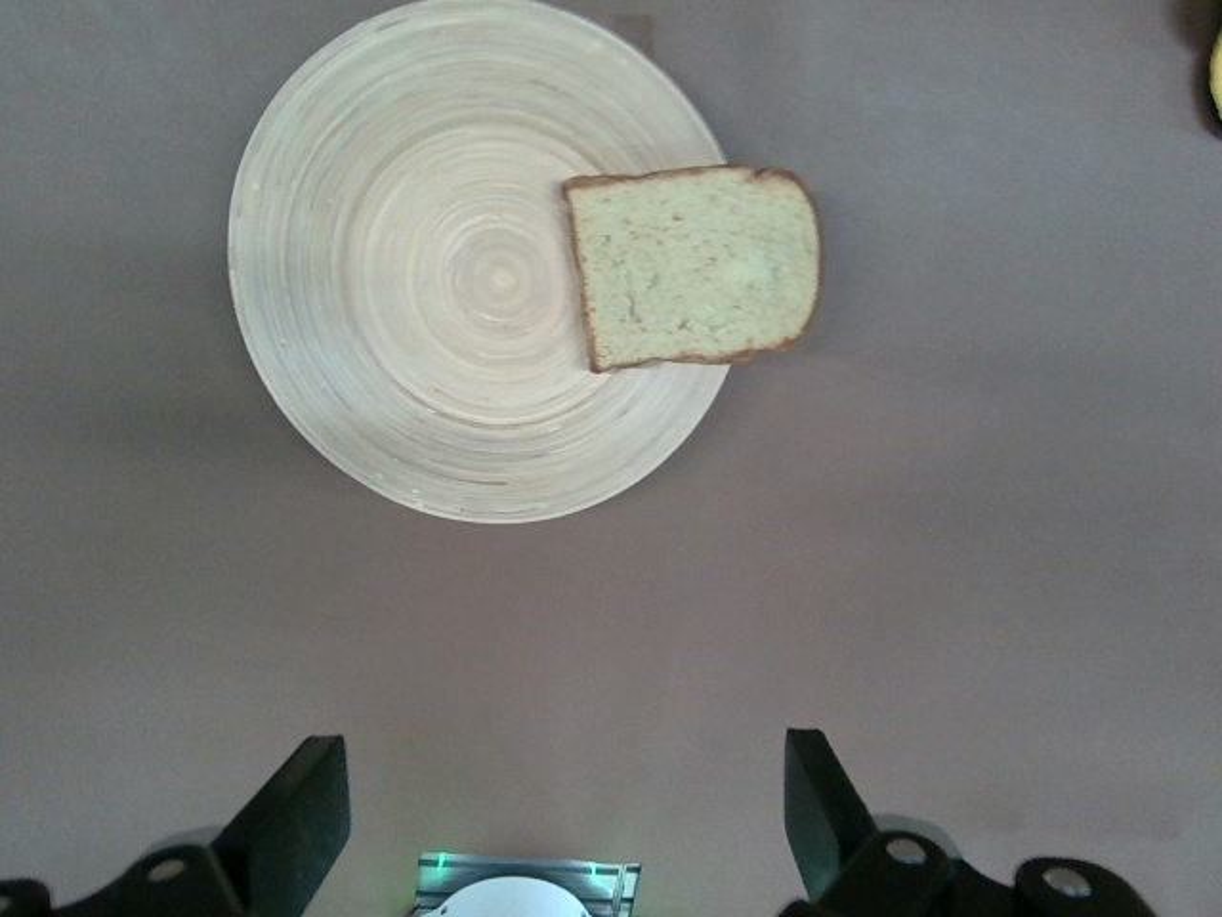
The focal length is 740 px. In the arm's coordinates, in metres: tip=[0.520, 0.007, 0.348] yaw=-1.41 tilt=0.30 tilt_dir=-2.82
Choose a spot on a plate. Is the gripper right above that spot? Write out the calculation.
Plate: pixel (405, 276)
Going straight down, the gripper lands at: (572, 367)
Gap right in the picture ~ -0.100 m
Gap up in the picture ~ 0.062 m
Picture right, in the arm's axes = (cos(yaw), sin(yaw)) = (cos(-1.41), sin(-1.41)) = (0.160, -0.987)
Picture up, in the arm's axes = (-sin(yaw), cos(yaw)) = (0.987, 0.160)
Move = gap right * picture right + gap up * picture up = -0.100 * (0.160, -0.987) + 0.062 * (0.987, 0.160) = (0.045, 0.109) m
New position = tip + move = (0.520, 0.007) + (0.045, 0.109) = (0.565, 0.116) m
Distance to move = sqrt(0.045**2 + 0.109**2) = 0.118 m
Lined up (within 0.02 m)? 0.118 >= 0.02, so no
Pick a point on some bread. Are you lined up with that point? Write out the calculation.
Bread: pixel (697, 258)
Going straight down, the gripper lands at: (572, 367)
Gap right in the picture ~ 0.075 m
Gap up in the picture ~ 0.071 m
Picture right, in the arm's axes = (cos(yaw), sin(yaw)) = (cos(-1.41), sin(-1.41)) = (0.160, -0.987)
Picture up, in the arm's axes = (-sin(yaw), cos(yaw)) = (0.987, 0.160)
Move = gap right * picture right + gap up * picture up = 0.075 * (0.160, -0.987) + 0.071 * (0.987, 0.160) = (0.082, -0.063) m
New position = tip + move = (0.520, 0.007) + (0.082, -0.063) = (0.602, -0.056) m
Distance to move = sqrt(0.082**2 + (-0.063)**2) = 0.103 m
Lined up (within 0.02 m)? 0.103 >= 0.02, so no
